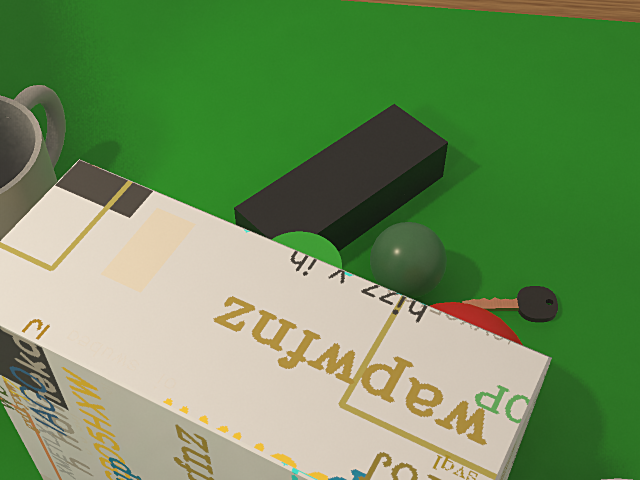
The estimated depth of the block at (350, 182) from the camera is 20 inches.
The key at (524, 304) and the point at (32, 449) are 10 inches apart.
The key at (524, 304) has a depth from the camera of 19 inches.
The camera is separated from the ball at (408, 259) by 18 inches.
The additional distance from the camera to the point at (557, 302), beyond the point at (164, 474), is 8 inches.
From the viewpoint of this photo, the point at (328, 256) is 13 inches away.
